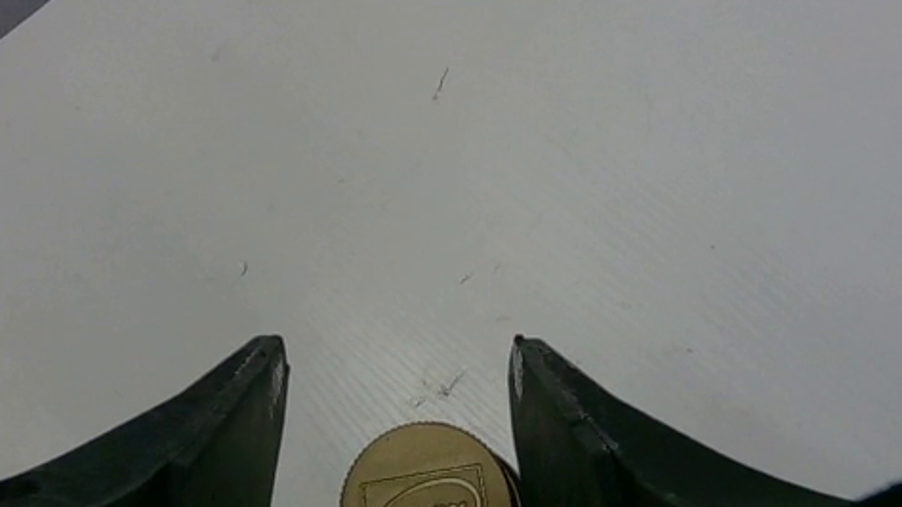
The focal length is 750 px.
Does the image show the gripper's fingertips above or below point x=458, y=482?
above
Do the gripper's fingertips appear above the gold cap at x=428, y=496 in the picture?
yes
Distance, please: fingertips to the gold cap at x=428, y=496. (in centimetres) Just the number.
4
